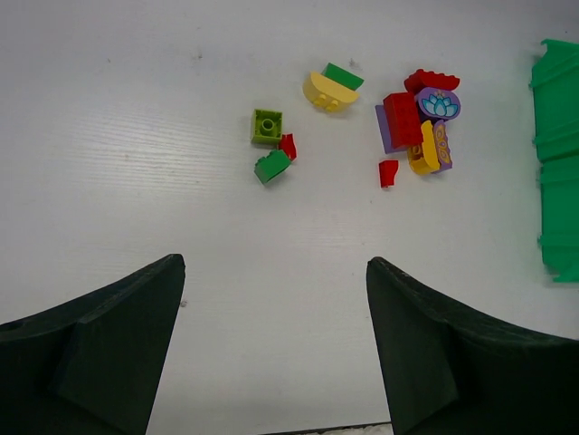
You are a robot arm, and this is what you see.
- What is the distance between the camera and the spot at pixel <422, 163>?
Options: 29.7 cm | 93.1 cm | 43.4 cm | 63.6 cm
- 43.4 cm
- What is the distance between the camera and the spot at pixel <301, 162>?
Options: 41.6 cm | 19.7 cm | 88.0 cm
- 41.6 cm
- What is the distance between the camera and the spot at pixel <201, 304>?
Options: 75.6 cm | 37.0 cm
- 37.0 cm
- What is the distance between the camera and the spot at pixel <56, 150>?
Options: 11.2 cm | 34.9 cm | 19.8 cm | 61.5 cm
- 34.9 cm
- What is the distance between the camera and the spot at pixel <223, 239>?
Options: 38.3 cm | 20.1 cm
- 38.3 cm
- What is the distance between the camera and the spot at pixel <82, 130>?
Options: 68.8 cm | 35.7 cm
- 35.7 cm
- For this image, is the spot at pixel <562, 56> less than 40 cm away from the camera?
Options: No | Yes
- No
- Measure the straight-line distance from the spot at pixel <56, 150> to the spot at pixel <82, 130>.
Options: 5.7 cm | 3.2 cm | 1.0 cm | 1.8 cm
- 3.2 cm
